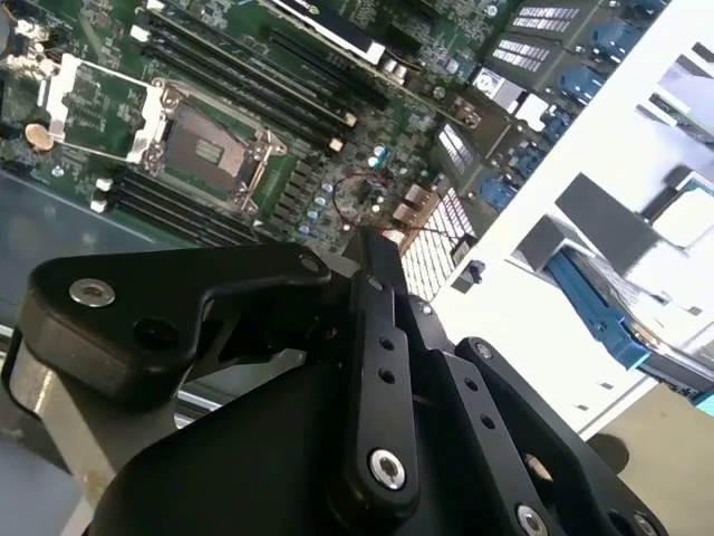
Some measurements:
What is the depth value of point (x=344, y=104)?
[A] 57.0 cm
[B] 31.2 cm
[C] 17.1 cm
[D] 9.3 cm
[B] 31.2 cm
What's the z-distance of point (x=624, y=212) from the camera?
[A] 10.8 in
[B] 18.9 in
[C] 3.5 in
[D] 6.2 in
[A] 10.8 in
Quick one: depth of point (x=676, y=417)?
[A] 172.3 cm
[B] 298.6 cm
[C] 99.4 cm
[A] 172.3 cm
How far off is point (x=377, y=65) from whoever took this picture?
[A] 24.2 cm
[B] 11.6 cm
[A] 24.2 cm
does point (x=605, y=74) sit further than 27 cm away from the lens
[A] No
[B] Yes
[A] No
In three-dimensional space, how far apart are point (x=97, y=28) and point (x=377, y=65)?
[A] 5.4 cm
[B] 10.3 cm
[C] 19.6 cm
[C] 19.6 cm
